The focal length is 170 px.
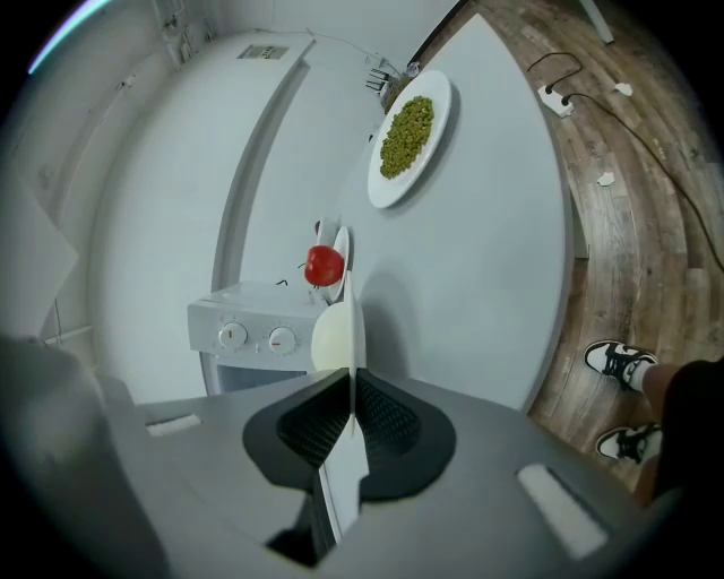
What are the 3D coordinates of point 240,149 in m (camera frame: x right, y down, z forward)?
(-0.945, -1.076, 0.959)

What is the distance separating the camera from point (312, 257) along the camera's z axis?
30.0 cm

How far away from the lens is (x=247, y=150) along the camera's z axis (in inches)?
40.29

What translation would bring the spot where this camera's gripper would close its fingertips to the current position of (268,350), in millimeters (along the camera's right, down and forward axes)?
(-142, 51, 142)

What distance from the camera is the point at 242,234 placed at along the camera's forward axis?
1.182 m

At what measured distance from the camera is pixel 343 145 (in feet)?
4.516

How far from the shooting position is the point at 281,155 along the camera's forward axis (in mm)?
1205

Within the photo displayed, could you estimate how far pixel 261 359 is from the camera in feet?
0.891

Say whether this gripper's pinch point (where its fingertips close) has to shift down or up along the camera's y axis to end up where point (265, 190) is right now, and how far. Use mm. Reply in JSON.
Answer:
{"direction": "up", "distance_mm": 851}

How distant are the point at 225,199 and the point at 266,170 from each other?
0.449 meters

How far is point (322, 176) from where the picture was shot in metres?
1.353

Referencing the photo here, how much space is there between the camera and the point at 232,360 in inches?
9.99

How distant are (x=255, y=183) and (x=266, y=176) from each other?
111 millimetres

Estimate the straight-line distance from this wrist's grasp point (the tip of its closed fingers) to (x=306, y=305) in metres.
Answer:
0.240

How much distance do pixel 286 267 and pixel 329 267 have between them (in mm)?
1161

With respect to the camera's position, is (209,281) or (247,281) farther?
(247,281)

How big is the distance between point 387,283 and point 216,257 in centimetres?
139.7

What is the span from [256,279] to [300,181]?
2.988 feet

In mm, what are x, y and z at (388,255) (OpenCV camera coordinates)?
(30, -34, 182)

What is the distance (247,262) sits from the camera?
3.979 ft

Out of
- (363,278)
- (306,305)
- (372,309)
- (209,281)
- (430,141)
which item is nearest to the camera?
(430,141)

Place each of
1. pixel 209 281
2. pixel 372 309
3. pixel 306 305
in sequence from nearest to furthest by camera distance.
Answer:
1. pixel 372 309
2. pixel 306 305
3. pixel 209 281

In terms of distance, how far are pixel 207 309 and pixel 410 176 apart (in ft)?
1.017

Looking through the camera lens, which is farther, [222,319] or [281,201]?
[281,201]

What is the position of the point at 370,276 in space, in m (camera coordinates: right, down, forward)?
(0.013, -0.013, 0.221)

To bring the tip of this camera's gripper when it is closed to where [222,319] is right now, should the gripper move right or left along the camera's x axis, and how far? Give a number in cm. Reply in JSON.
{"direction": "left", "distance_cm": 20.0}

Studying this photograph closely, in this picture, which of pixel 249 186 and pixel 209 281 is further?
pixel 249 186
